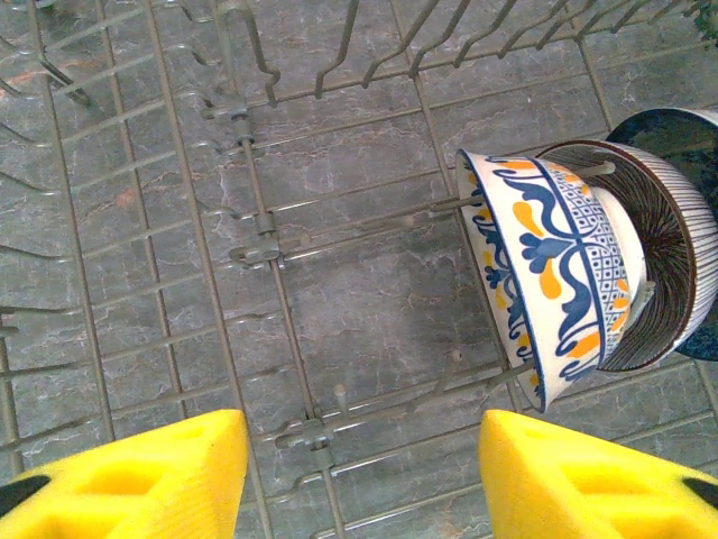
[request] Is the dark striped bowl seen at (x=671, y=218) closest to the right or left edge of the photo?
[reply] Right
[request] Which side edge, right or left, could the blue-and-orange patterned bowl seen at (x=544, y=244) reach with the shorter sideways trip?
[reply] Right
